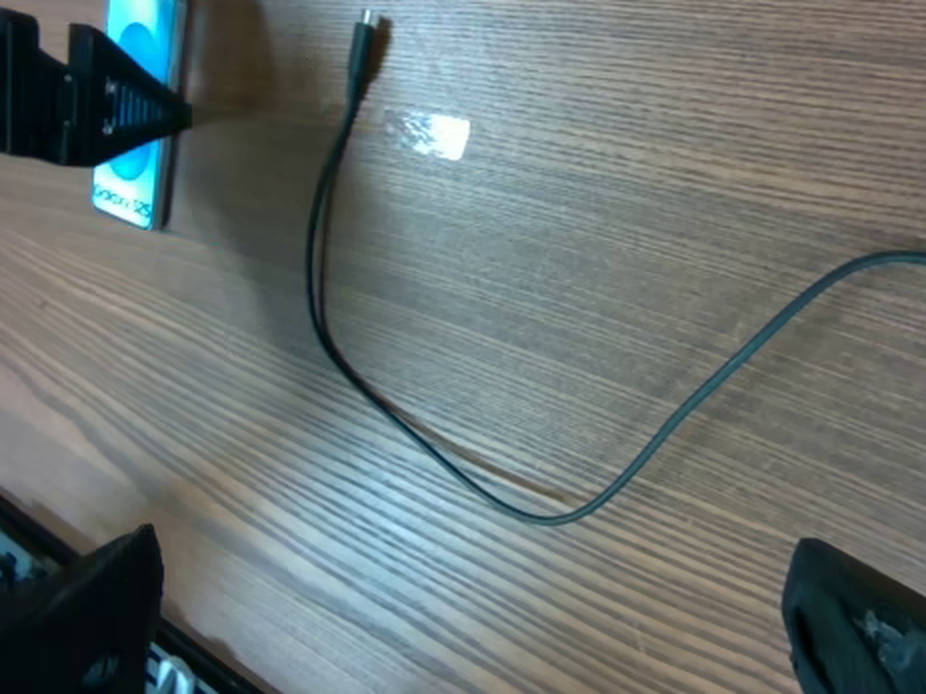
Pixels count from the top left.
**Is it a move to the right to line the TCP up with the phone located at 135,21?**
No

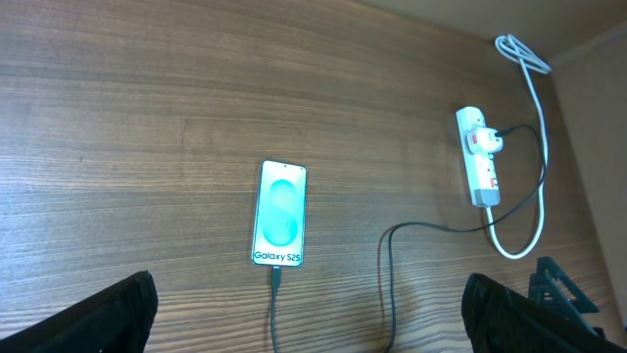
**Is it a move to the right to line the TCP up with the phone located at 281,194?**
No

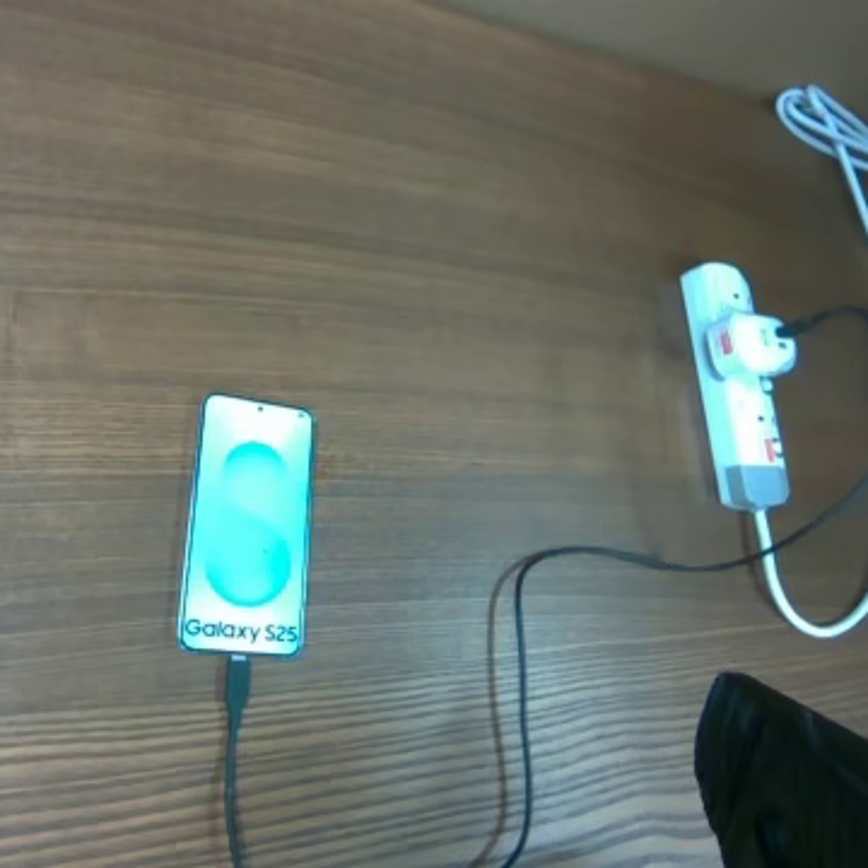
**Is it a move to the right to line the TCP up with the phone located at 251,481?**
No

